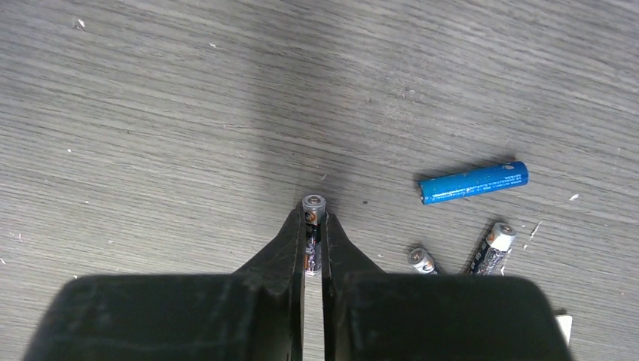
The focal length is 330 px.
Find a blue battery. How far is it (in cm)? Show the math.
Position in the image: (499, 177)
Endpoints: (421, 193), (528, 171)
Size in pixels = sqrt((528 - 421)^2 + (193 - 171)^2) = 109 px
Real size ≈ 4.3 cm
Distance = focal length * real size / size in pixels = 330 * 4.3 / 109 = 13.0 cm
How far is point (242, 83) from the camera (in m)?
0.121
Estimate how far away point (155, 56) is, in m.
0.116
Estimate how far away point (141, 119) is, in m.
0.128
